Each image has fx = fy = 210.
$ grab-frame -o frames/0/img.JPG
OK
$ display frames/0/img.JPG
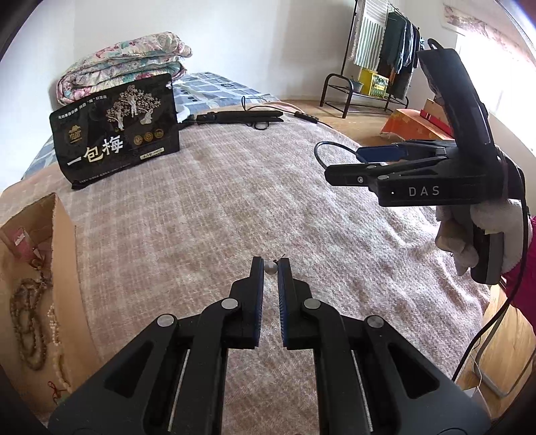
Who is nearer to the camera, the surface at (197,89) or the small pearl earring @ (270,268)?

The small pearl earring @ (270,268) is closer to the camera.

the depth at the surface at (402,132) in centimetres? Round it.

Depth: 129 cm.

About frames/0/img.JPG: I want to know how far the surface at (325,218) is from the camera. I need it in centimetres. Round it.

About 26 cm.

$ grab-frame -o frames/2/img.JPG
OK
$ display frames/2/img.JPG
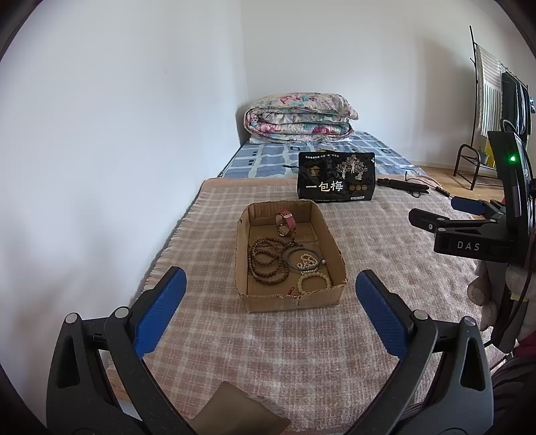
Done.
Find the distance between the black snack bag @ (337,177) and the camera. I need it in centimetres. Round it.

It's about 57 cm away.

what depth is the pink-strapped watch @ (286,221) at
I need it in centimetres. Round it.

44 cm.

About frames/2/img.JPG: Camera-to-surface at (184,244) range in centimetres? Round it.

The depth is 47 cm.

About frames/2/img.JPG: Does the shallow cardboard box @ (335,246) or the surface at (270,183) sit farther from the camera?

It would be the surface at (270,183).

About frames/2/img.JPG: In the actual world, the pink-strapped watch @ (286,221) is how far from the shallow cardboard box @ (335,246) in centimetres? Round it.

Close to 12 cm.

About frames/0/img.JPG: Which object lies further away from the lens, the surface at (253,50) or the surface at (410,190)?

The surface at (253,50) is farther.

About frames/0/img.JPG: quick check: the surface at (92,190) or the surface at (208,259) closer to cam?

The surface at (208,259) is closer to the camera.

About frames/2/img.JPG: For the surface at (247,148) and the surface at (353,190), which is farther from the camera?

The surface at (247,148) sits farther back.

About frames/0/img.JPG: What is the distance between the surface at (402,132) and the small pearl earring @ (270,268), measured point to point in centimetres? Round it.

Straight line: 166 cm.

